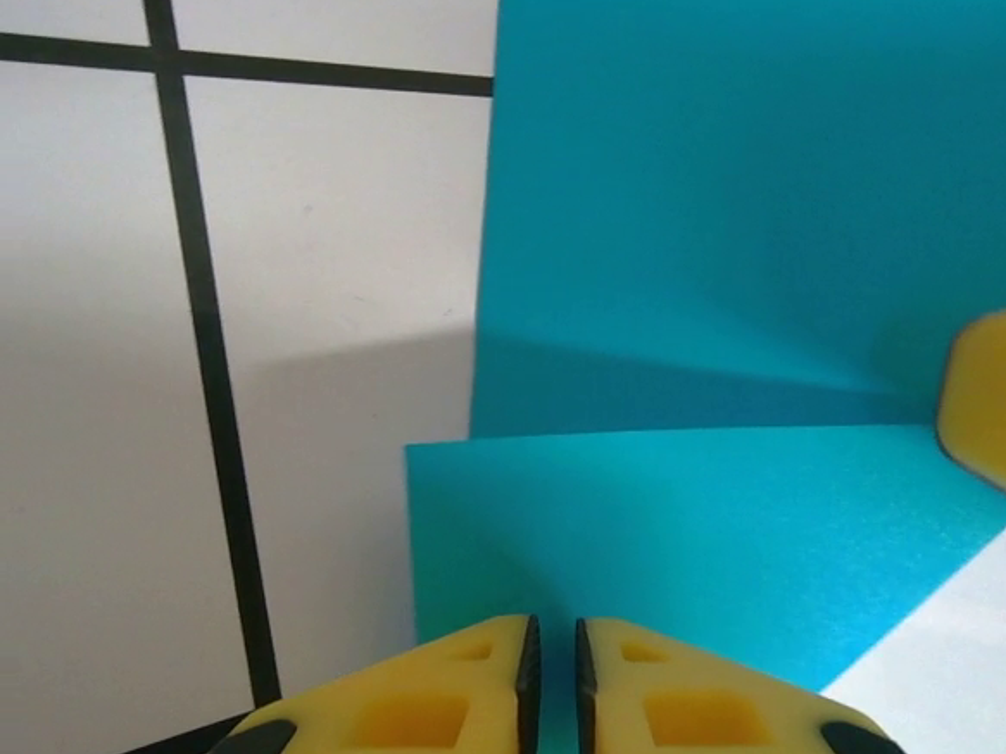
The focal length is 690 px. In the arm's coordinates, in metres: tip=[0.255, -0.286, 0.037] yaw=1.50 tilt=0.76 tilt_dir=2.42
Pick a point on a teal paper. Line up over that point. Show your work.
Teal paper: at (777, 546)
Spot straight below the gripper: (502, 624)
Offset right in the image ≈ 0.042 m
Offset up in the image ≈ 0.012 m
Image right, in the arm's axes = (cos(yaw), sin(yaw)) = (cos(1.50), sin(1.50)) = (0.071, 0.997)
Image up, in the arm's axes = (-sin(yaw), cos(yaw)) = (-0.997, 0.071)
Move = offset right × image right + offset up × image up = 0.042 × (0.071, 0.997) + 0.012 × (-0.997, 0.071) = (-0.009, 0.043) m
Target = tip + move = (0.255, -0.286) + (-0.009, 0.043) = (0.246, -0.243) m
Distance to move = √((-0.009)² + 0.043²) = 0.044 m
Lined up already (within 0.02 m)? 0.044 ≥ 0.02, so no
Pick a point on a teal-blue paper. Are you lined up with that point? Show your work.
Teal-blue paper: at (665, 218)
Spot straight below the gripper: (502, 624)
Offset right in the image ≈ 0.035 m
Offset up in the image ≈ 0.075 m
Image right, in the arm's axes = (cos(yaw), sin(yaw)) = (cos(1.50), sin(1.50)) = (0.071, 0.997)
Image up, in the arm's axes = (-sin(yaw), cos(yaw)) = (-0.997, 0.071)
Move = offset right × image right + offset up × image up = 0.035 × (0.071, 0.997) + 0.075 × (-0.997, 0.071) = (-0.072, 0.040) m
Target = tip + move = (0.255, -0.286) + (-0.072, 0.040) = (0.183, -0.246) m
Distance to move = √((-0.072)² + 0.040²) = 0.082 m
Lined up (within 0.02 m)? 0.082 ≥ 0.02, so no
